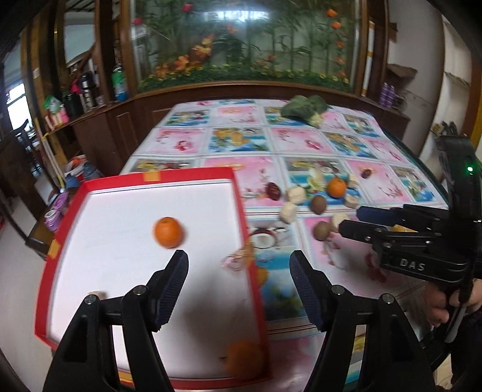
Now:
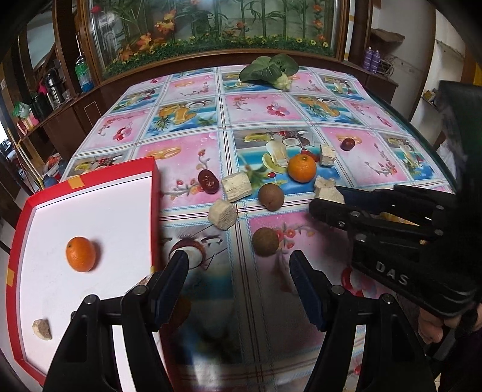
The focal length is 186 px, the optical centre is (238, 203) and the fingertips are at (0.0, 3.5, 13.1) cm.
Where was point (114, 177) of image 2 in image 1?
[193, 178]
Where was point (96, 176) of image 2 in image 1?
[174, 174]
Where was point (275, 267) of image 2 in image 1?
[324, 249]
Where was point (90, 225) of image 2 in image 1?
[169, 212]
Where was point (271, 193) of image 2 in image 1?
[319, 202]
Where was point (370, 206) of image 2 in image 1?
[387, 220]
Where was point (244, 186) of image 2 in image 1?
[302, 195]
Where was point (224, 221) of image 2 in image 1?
[292, 216]
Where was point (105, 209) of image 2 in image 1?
[185, 202]
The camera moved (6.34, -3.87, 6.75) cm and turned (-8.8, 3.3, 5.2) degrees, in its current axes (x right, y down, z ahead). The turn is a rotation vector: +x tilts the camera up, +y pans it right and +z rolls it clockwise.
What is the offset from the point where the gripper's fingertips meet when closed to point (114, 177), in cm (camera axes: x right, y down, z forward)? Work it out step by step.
Same point in image 1: (193, 178)
Lens distortion: too large to triangulate
Depth ~ 18.9 cm
Right of the camera ~ -15.2 cm
Down from the camera ~ -3.3 cm
From the fingertips = (right, down, depth) - fingertips = (-15.2, -3.3, 18.9) - (0.0, 3.5, 13.1) = (-15.2, -6.8, 5.8) cm
Between the fingers? no
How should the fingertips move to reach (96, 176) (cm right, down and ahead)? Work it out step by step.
Same point in image 1: (174, 174)
Lens distortion: too large to triangulate
Depth ~ 17.9 cm
Right of the camera ~ -17.6 cm
Down from the camera ~ -3.4 cm
From the fingertips = (right, down, depth) - fingertips = (-17.6, -3.4, 17.9) - (0.0, 3.5, 13.1) = (-17.6, -6.9, 4.8) cm
Between the fingers? no
